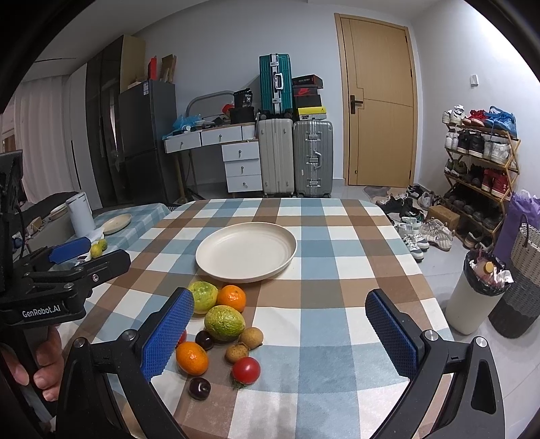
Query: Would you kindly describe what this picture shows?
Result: A gripper is held over a table with a checked cloth, some fruit and vegetables and a pale round dish, in a room with suitcases, a door and a shoe rack.
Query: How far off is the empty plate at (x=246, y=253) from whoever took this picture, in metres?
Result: 0.51
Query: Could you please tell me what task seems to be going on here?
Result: Sorting produce onto a plate
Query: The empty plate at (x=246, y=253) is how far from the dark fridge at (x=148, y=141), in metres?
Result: 2.78
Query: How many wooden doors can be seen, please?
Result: One
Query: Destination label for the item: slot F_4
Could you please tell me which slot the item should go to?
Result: Slot F_4
